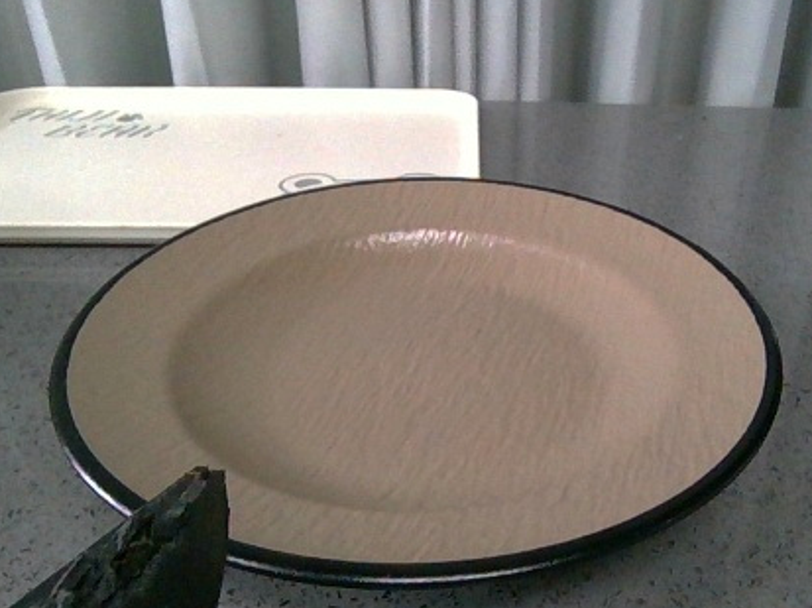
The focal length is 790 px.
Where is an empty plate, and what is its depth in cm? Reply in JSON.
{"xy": [698, 465], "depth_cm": 19.5}
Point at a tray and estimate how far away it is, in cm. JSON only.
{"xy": [152, 160], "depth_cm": 52.2}
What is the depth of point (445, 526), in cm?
18.1
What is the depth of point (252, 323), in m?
0.291
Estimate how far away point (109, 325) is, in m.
0.251
